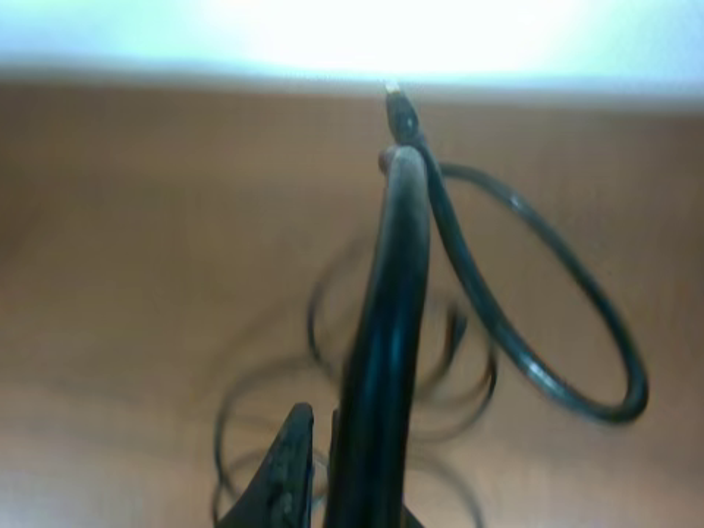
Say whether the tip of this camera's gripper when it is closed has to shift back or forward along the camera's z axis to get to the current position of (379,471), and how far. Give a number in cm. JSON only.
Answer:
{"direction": "back", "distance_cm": 2.8}

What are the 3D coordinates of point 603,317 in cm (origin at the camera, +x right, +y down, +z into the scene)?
(25.6, 5.5, 49.8)

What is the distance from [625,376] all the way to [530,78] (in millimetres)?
346

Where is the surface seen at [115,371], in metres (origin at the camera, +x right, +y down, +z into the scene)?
(-0.260, 0.118, 0.508)

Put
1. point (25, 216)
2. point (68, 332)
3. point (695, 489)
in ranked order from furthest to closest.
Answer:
point (25, 216)
point (68, 332)
point (695, 489)

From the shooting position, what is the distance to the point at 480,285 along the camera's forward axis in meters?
0.512

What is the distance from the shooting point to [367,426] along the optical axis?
0.072 metres

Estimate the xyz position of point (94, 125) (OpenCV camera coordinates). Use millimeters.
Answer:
(-330, -178, 589)

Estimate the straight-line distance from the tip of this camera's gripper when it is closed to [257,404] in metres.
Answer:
0.423

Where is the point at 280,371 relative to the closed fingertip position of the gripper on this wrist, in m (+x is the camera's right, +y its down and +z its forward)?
(-0.070, 0.079, 0.405)

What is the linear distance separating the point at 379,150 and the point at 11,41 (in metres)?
0.521

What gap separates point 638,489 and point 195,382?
1.459 feet

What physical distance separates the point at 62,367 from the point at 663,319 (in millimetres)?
640

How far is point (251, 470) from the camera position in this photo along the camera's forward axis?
0.476m

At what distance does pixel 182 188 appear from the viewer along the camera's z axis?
1.837 ft

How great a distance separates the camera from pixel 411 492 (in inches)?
18.29

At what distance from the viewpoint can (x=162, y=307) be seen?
0.524 meters

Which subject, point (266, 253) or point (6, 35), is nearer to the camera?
point (266, 253)

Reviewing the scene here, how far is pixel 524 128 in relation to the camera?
555 mm

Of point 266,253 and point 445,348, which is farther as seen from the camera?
point 266,253

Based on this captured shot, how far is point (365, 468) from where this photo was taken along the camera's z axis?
2.64 inches

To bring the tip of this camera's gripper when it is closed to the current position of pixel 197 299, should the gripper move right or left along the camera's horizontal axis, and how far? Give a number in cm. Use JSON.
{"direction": "left", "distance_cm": 16.8}

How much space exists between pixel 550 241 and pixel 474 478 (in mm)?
256

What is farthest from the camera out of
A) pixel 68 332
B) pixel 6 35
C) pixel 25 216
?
pixel 6 35

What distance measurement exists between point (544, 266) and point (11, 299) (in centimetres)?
60.6

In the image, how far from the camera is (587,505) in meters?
0.455

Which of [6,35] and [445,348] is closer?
[445,348]
